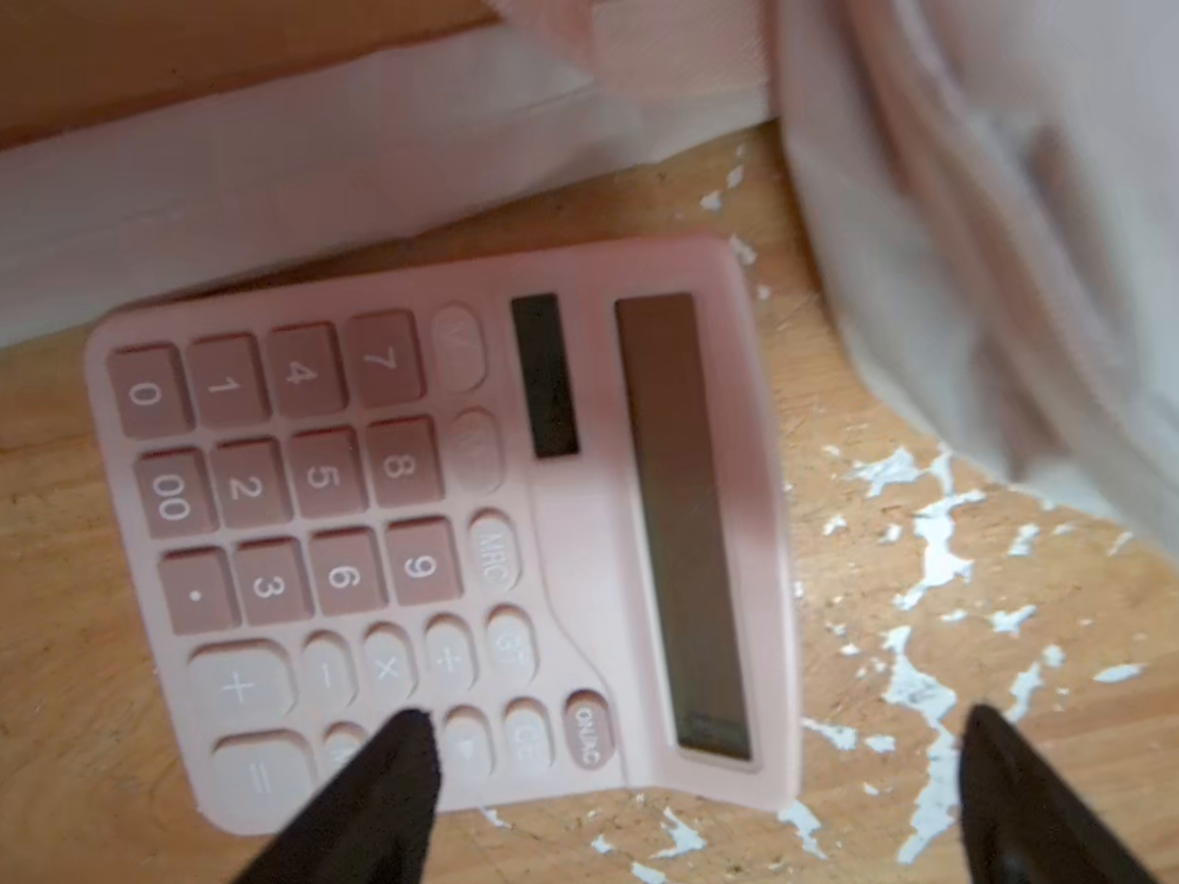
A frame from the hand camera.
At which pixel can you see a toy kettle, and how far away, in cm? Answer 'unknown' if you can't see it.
unknown
Where in the image do you see the pink calculator, and how far from the camera (in cm)? Answer 'unknown' if you can't see it.
(437,529), 15.2 cm
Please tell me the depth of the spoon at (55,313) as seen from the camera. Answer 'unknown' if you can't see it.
unknown
